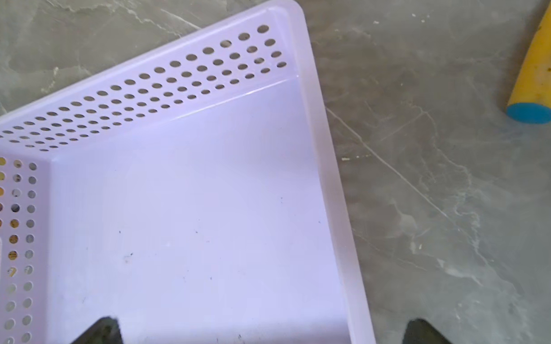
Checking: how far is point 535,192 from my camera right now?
218 mm
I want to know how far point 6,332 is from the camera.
273 mm
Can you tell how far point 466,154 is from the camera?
232 mm
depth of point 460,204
227 mm
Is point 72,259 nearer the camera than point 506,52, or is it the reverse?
point 506,52
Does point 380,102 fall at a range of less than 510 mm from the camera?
yep
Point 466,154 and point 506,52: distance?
79 mm
